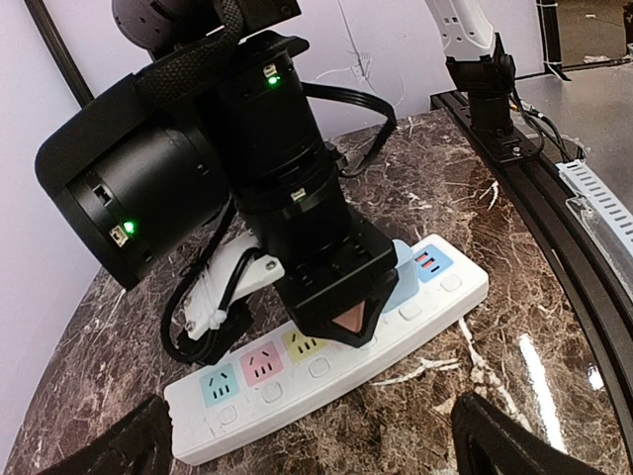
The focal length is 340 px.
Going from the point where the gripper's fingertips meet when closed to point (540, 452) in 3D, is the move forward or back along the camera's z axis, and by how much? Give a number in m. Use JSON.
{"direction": "back", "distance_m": 0.039}

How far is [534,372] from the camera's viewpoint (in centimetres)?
20.1

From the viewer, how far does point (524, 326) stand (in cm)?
23.2

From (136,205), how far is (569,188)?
1.370ft

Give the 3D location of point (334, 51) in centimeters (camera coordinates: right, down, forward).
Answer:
(5.2, -36.6, 59.6)

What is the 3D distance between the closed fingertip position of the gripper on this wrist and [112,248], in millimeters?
88

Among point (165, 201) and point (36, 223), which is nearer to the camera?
point (165, 201)

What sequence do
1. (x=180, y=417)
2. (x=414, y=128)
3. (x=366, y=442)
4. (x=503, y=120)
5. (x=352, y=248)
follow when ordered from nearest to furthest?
(x=352, y=248) → (x=366, y=442) → (x=180, y=417) → (x=503, y=120) → (x=414, y=128)

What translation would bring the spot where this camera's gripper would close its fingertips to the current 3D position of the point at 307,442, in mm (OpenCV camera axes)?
(-3, 104, 138)

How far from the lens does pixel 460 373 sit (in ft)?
0.750

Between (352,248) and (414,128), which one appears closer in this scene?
(352,248)

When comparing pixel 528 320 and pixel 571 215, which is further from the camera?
pixel 571 215

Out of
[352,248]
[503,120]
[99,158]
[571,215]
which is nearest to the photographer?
[99,158]

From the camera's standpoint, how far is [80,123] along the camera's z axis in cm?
9.4

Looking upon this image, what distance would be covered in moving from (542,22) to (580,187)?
444mm

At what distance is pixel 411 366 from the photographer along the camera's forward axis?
250mm

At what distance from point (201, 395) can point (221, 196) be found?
8.14 inches

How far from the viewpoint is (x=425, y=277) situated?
274 mm

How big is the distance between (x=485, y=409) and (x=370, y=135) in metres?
0.559

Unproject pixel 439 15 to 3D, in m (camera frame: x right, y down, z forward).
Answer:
(0.150, -0.255, 0.309)

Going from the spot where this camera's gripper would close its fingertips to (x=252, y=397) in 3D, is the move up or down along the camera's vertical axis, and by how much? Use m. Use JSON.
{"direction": "down", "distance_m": 0.070}

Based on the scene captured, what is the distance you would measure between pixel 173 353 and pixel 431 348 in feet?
0.642

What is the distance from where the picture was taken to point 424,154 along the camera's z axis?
1.543 feet

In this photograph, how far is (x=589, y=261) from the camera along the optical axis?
0.242 metres

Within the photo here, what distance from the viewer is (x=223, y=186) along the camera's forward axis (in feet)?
0.432

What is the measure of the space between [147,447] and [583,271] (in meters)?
0.337

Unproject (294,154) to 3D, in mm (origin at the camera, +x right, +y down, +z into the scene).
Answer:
(-6, -38, 152)
